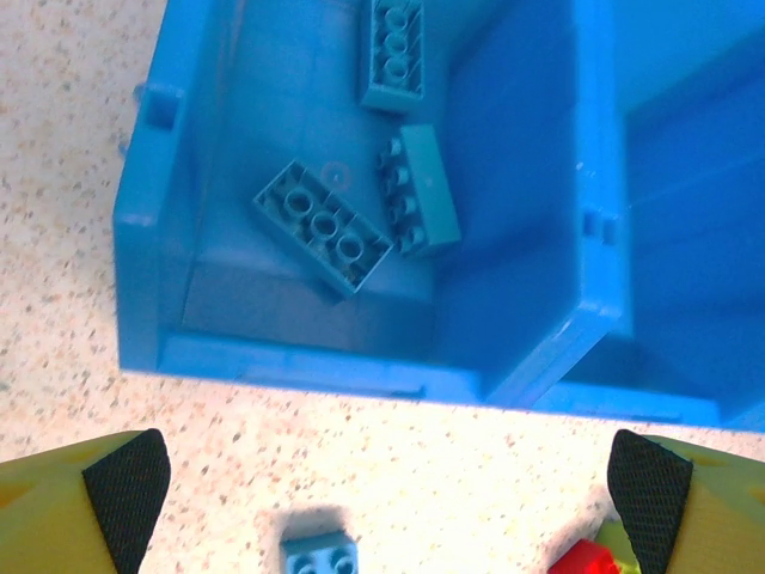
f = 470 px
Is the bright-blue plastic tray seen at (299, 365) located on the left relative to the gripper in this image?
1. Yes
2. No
1

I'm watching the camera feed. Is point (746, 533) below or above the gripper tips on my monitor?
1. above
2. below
2

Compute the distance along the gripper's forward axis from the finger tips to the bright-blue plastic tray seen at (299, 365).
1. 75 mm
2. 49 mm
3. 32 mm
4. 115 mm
1

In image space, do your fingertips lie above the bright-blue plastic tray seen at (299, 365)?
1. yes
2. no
2

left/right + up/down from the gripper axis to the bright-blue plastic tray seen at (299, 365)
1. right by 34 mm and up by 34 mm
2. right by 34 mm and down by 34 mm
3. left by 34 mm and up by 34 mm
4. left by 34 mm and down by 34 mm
4

